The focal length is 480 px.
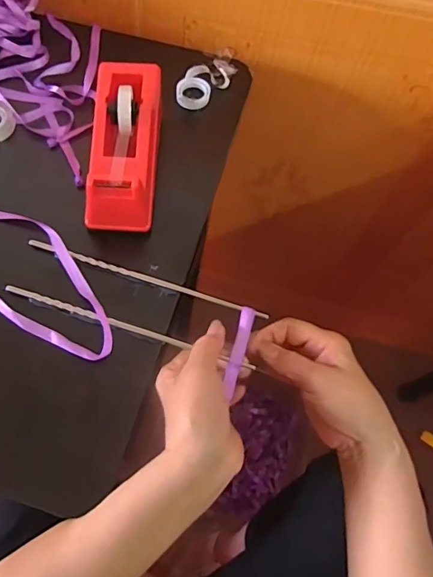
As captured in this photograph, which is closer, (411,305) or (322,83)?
(322,83)

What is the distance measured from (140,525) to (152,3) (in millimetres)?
545

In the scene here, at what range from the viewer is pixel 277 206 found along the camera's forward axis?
0.850 metres

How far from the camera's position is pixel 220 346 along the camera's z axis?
0.389 meters

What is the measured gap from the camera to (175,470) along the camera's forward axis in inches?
13.40

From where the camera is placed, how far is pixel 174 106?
51.8cm

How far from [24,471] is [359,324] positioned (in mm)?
801

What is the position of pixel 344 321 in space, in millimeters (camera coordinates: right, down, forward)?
(254, 66, 1029)

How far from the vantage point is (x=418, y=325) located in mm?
993

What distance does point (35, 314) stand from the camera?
0.404m

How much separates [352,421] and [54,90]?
1.452 ft

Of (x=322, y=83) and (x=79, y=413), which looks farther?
(x=322, y=83)

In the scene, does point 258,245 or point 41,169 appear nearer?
point 41,169

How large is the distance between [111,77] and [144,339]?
24.4 cm

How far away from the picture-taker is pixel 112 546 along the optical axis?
12.96 inches

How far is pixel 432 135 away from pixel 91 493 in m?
0.584

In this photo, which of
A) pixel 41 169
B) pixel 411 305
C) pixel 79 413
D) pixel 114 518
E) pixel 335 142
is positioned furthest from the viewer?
pixel 411 305

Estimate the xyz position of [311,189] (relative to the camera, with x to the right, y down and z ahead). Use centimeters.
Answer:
(14.7, -16.1, 79.9)

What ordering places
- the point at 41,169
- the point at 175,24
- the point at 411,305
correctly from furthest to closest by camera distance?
the point at 411,305, the point at 175,24, the point at 41,169

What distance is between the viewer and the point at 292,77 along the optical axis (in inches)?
23.67

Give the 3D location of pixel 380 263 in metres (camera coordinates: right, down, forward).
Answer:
(0.289, -0.047, 0.920)

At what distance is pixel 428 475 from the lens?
135.2 centimetres

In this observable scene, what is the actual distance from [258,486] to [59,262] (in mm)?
744
